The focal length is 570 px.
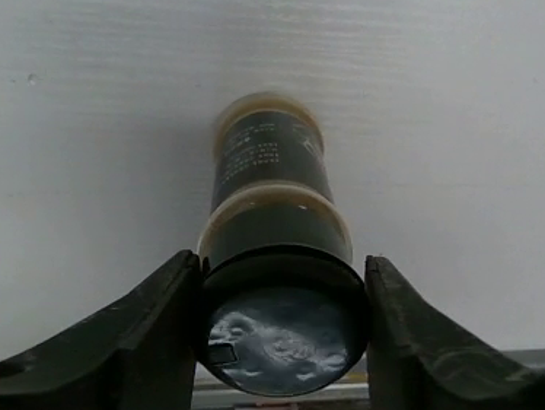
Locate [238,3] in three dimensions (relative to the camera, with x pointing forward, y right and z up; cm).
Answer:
(19.1, -1.1, 6.7)

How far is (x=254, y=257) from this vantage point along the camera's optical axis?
0.12 meters

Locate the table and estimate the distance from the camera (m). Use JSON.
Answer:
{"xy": [534, 66], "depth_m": 0.210}

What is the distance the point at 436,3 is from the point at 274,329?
0.14m

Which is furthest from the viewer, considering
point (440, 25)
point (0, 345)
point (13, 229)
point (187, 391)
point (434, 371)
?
point (0, 345)

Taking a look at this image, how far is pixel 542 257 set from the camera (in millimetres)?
255

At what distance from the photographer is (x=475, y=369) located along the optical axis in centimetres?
7.3

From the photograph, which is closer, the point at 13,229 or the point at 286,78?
the point at 286,78

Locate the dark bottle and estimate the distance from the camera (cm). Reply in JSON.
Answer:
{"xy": [270, 175], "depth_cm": 15.7}

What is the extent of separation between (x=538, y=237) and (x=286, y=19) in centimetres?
14.8

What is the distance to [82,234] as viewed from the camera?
22.9 cm

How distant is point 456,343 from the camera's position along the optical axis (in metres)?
0.09

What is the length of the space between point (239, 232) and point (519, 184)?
0.499 ft

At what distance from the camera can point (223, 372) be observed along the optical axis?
0.13m

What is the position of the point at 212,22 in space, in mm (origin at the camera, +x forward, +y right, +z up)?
(194, -20, 61)

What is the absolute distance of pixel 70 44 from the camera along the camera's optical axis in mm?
194

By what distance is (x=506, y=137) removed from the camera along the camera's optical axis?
224 mm

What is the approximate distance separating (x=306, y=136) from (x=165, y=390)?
11.2 centimetres

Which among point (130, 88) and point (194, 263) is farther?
point (130, 88)
